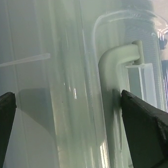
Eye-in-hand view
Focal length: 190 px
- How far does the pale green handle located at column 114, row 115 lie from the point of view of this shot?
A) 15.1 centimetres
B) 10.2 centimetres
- A
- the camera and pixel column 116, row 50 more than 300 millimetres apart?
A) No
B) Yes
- A
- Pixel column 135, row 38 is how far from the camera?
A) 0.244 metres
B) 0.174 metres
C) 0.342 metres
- B
